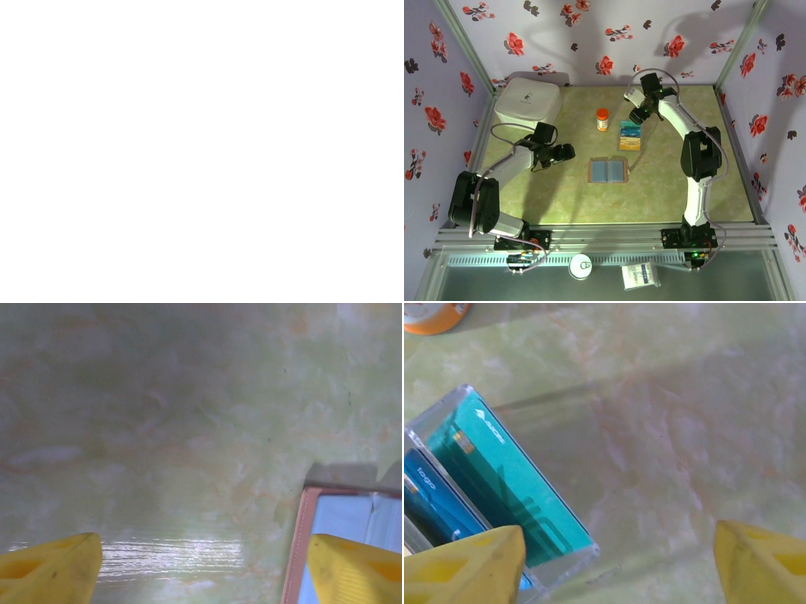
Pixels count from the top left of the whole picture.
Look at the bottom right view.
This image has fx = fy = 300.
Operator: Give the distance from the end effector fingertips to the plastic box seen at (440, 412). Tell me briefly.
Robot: About 101 millimeters straight-line.
